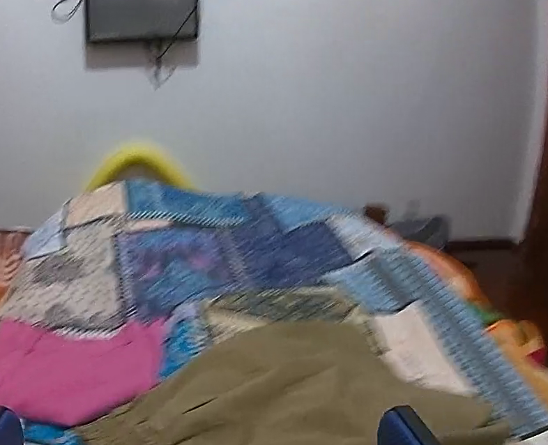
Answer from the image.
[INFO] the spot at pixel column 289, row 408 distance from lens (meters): 0.34
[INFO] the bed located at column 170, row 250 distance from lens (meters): 0.75
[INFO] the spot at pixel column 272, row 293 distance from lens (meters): 0.59
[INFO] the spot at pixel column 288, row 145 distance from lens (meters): 1.75
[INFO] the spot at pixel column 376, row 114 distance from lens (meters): 1.83
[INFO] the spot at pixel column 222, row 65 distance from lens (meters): 1.55
